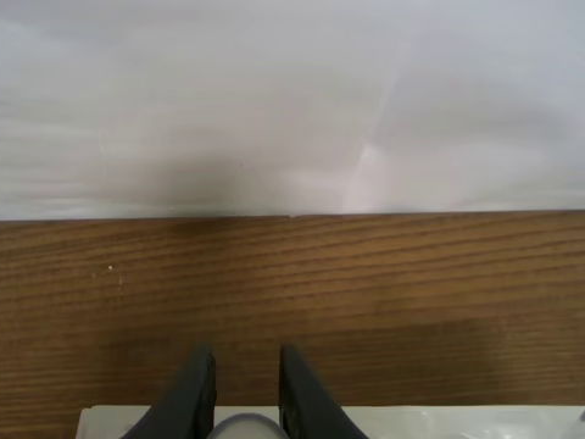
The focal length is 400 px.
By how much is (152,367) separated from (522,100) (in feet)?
0.791

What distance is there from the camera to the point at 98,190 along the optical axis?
0.235 metres

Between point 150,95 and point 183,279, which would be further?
point 183,279

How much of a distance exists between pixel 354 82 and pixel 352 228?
0.104m

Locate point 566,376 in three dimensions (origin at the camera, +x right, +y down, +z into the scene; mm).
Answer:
(144, 83, 227)

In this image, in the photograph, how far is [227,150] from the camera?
0.224m

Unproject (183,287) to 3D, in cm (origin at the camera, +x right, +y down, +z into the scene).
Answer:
(-6.5, 4.0, 23.0)

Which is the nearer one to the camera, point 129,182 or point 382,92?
point 382,92

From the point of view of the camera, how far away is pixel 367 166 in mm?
249

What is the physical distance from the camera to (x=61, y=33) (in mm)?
158

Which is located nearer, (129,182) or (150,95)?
(150,95)

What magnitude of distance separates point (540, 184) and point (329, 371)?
193mm

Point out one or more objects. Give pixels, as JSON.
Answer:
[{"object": "clear test tube", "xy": [238, 426]}]

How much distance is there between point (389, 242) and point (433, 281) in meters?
0.036

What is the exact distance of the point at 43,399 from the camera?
0.596ft

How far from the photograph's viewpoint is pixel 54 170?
0.711 ft

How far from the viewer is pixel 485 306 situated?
0.247 metres

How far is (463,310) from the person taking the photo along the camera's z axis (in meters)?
0.244
